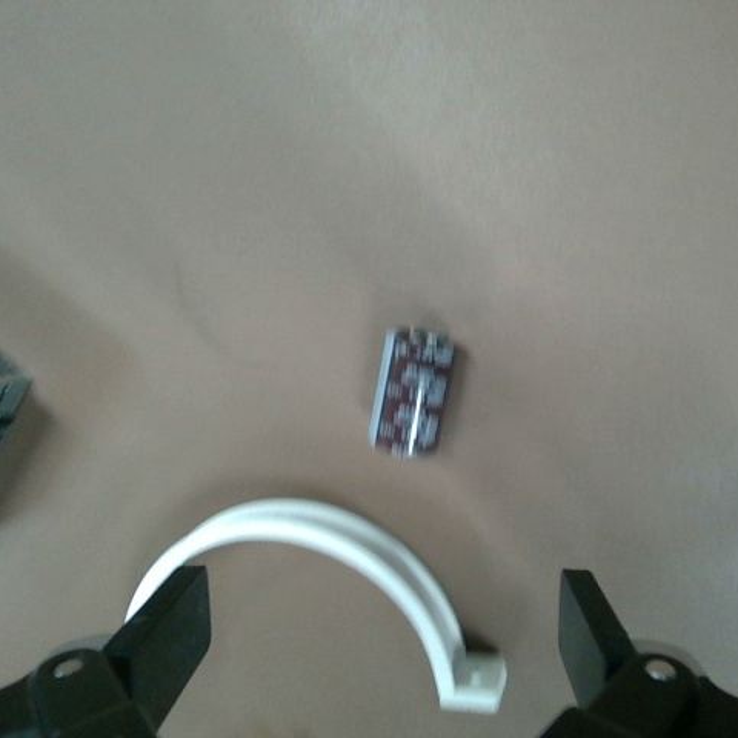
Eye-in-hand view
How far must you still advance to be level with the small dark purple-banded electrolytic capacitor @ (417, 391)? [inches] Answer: 2.9 inches
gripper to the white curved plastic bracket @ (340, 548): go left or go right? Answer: left
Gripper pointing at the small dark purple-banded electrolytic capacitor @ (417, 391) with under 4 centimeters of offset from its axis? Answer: no
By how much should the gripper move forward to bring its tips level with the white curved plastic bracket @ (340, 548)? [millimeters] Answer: 88 millimeters
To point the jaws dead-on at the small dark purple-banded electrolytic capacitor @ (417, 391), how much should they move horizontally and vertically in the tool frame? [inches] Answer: right by 0.3 inches; up by 2.0 inches
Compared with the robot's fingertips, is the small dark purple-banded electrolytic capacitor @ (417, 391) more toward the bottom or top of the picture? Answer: top
